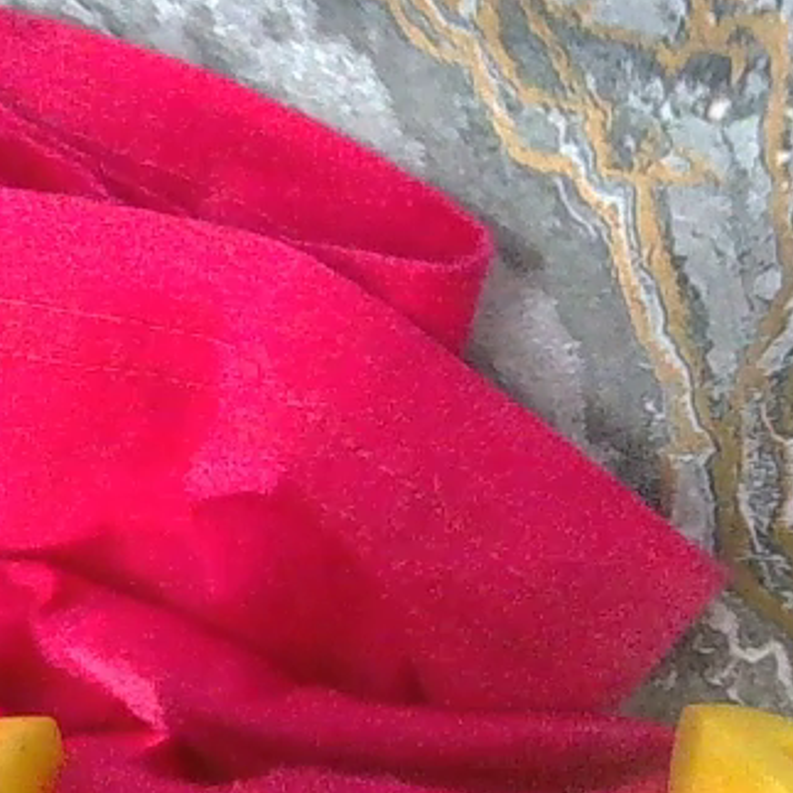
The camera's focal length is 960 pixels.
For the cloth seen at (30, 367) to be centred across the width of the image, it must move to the right.
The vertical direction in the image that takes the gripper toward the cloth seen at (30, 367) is up.
